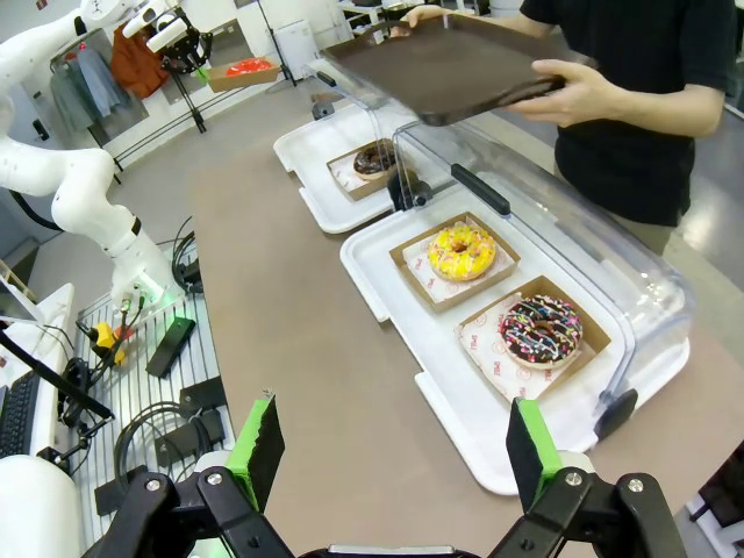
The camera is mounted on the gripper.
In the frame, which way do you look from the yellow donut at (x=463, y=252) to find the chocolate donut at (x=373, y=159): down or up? up
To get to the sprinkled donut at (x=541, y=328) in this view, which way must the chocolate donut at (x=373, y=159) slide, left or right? right
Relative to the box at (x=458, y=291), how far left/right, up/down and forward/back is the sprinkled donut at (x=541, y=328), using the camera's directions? right: 0.075 m, down: 0.041 m and back: 0.111 m
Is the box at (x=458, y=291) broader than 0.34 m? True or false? false
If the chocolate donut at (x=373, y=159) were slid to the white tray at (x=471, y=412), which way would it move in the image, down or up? down
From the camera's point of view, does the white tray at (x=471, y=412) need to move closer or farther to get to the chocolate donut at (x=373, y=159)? farther
